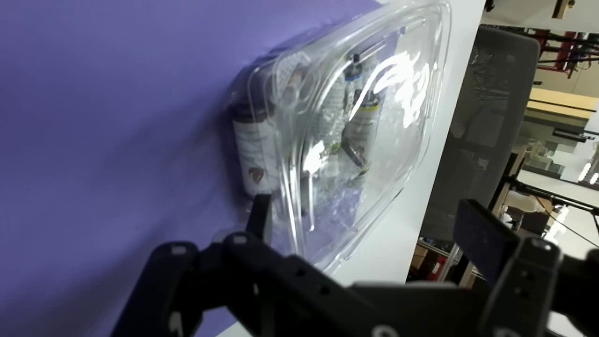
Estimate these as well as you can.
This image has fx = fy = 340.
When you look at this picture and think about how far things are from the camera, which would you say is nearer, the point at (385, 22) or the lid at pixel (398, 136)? point at (385, 22)
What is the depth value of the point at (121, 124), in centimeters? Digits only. 14.8
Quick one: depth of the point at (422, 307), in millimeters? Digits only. 89
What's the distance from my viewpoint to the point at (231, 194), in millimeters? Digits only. 217
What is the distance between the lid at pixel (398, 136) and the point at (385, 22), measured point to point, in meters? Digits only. 0.110
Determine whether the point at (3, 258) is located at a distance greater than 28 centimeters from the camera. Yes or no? No.
